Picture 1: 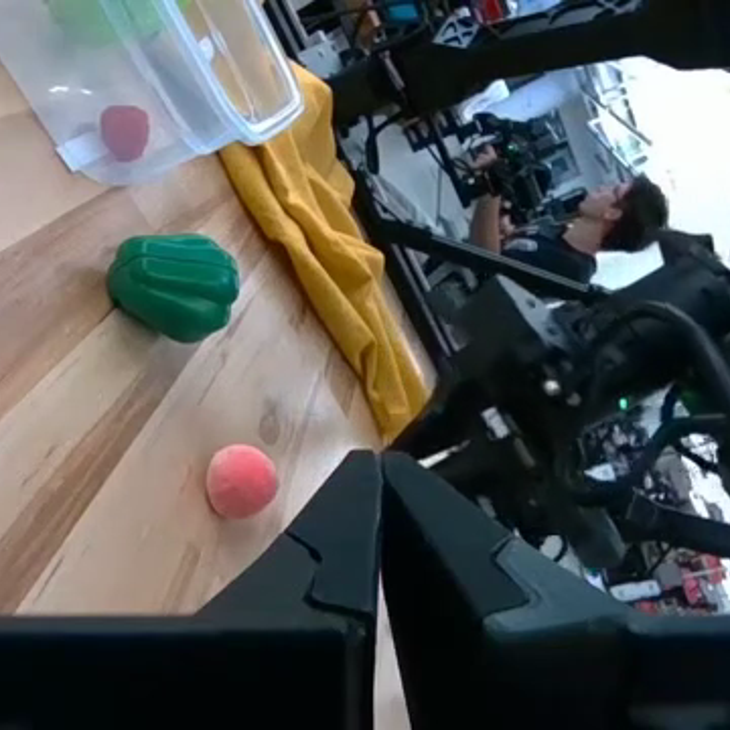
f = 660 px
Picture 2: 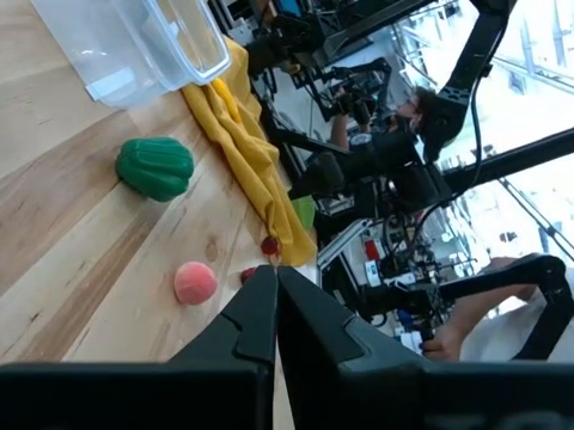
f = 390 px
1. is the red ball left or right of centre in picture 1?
left
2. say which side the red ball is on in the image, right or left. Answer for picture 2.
left
